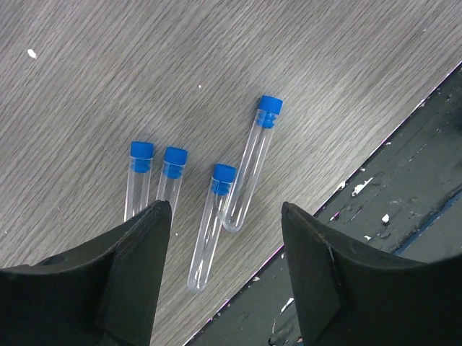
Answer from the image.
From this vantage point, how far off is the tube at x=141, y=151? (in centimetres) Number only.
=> 16.1
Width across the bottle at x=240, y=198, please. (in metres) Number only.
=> 0.013
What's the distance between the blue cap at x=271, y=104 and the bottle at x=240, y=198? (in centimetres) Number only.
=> 6.0
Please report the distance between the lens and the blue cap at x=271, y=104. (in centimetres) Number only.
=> 15.9
